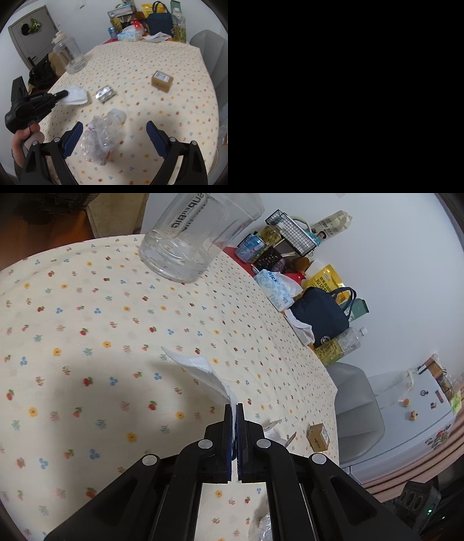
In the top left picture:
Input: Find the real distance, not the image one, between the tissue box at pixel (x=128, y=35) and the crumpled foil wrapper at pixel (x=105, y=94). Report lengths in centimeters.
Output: 43.2 centimetres
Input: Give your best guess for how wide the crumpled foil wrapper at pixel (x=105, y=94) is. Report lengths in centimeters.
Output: 4.2 centimetres
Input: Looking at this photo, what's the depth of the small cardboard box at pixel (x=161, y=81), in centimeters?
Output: 16.5 centimetres
